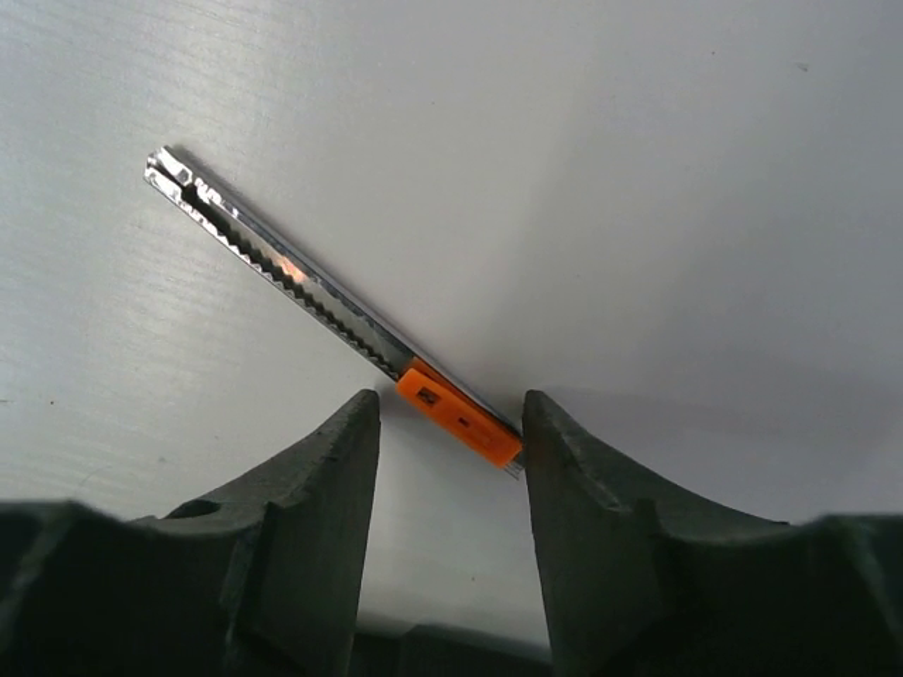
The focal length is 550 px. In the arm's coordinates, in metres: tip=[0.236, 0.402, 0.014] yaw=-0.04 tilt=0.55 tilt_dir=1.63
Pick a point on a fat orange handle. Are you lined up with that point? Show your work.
Fat orange handle: at (421, 387)
Going straight down, the gripper lands at: (449, 400)
Gap right in the picture ≈ -0.007 m
Gap up in the picture ≈ 0.006 m
Picture right, in the arm's axes = (cos(yaw), sin(yaw)) = (cos(-0.04), sin(-0.04)) = (0.999, -0.040)
Picture up, in the arm's axes = (-sin(yaw), cos(yaw)) = (0.040, 0.999)
Move = gap right × picture right + gap up × picture up = -0.007 × (0.999, -0.040) + 0.006 × (0.040, 0.999) = (-0.007, 0.006) m
Target = tip + move = (0.236, 0.402) + (-0.007, 0.006) = (0.229, 0.408) m
Length of the move = √((-0.007)² + 0.006²) = 0.009 m
Lined up (within 0.02 m)? 0.009 < 0.02, so yes
